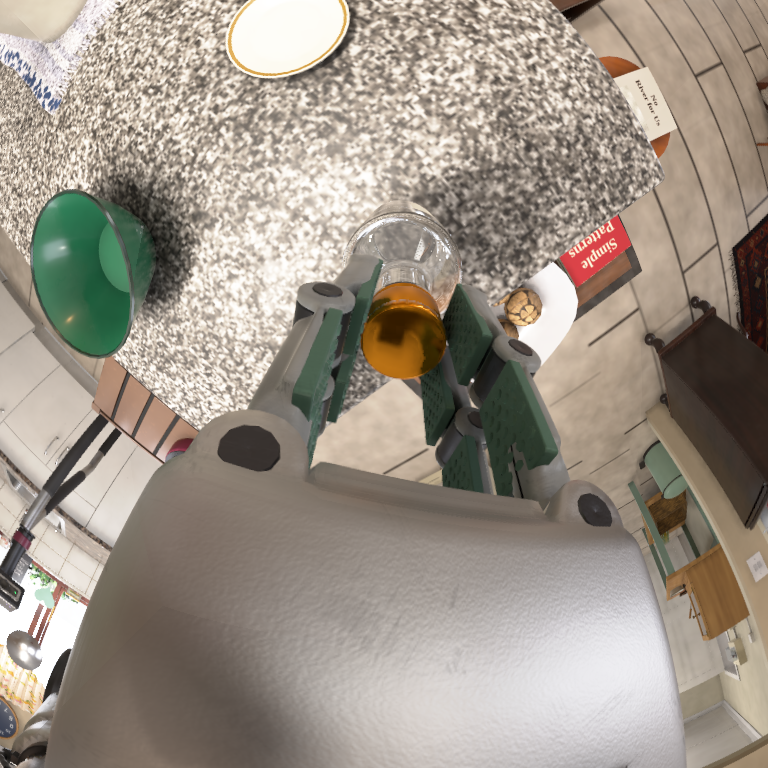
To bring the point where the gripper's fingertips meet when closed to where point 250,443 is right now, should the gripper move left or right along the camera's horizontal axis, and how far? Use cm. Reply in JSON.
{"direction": "left", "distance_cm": 2.5}

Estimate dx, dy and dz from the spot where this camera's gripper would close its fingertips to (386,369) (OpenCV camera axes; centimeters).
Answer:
(-0.6, 1.1, 0.3)

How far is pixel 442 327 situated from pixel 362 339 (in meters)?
0.03

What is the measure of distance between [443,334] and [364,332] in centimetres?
3.0

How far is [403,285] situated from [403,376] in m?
0.04

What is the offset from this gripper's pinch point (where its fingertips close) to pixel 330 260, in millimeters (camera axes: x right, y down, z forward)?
(-71, -130, 240)

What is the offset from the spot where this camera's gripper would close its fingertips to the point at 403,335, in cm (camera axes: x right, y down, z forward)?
(0.0, -0.2, -0.6)

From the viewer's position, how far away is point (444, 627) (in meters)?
0.03

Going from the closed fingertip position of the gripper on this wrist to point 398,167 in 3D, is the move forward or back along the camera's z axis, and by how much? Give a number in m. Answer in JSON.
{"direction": "forward", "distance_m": 0.175}

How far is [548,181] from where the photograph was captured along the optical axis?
29.5 cm

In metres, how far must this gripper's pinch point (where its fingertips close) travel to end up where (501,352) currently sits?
0.05

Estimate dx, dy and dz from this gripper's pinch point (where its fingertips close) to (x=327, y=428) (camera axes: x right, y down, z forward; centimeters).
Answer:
(-31.3, 25.7, 161.7)

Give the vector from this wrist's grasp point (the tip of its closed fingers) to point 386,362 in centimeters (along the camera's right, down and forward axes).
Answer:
(-0.6, 0.8, 0.1)

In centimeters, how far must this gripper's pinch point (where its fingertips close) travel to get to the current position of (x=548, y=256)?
32.5

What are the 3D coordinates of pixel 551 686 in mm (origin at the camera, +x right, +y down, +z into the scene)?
(18, 32, 21)

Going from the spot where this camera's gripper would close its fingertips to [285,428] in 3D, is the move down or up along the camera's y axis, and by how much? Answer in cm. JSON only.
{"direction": "down", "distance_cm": 2.3}

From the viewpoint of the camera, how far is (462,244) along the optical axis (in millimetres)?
349

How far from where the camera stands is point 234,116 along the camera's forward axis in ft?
0.86

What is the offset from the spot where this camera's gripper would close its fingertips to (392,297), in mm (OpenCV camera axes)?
(-4, -17, -5)

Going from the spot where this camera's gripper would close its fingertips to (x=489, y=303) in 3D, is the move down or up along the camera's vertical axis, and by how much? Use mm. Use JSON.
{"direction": "up", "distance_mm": 85}
